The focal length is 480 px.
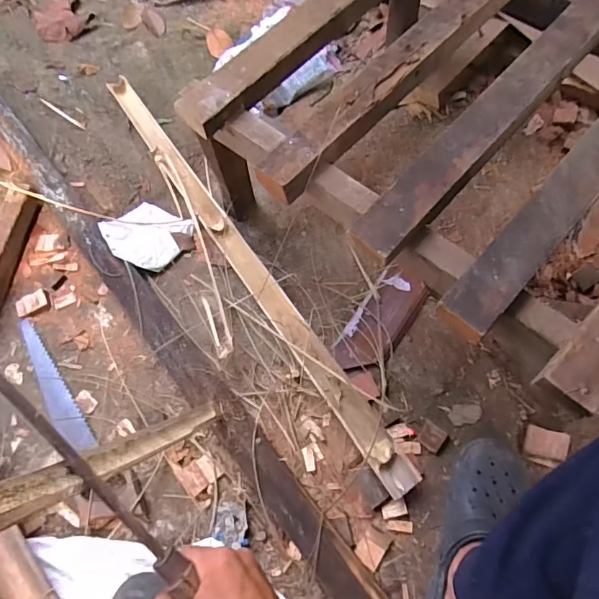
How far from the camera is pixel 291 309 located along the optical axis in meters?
0.836

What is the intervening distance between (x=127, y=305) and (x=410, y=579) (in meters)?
0.636

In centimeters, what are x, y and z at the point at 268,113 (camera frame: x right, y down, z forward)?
(-6.8, -41.2, 106.9)

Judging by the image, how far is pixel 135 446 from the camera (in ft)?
1.600

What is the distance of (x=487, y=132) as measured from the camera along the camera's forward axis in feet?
1.999

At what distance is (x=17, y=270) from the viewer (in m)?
0.969

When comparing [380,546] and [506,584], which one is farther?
[380,546]

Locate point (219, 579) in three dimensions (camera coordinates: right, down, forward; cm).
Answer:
(-6.1, 21.4, 36.9)

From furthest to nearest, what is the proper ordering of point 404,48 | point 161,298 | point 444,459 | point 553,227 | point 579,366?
1. point 161,298
2. point 444,459
3. point 404,48
4. point 553,227
5. point 579,366

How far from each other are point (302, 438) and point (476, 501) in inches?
10.73

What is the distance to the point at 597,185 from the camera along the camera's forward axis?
1.819 ft

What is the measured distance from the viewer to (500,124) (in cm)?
61.1

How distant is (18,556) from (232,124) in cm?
69.2

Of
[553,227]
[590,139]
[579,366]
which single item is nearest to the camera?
[579,366]

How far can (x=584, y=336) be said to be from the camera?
1.601 feet

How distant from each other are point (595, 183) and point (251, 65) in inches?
18.98

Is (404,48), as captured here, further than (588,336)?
Yes

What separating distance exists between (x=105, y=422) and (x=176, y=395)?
12.4cm

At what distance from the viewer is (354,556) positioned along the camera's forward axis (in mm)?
693

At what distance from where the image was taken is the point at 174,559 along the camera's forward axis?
381 millimetres

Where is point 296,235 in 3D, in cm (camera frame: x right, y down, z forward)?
(-0.5, -12.4, 94.0)

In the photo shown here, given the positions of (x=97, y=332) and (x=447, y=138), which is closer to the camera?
(x=447, y=138)

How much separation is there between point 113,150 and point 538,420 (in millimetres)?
996
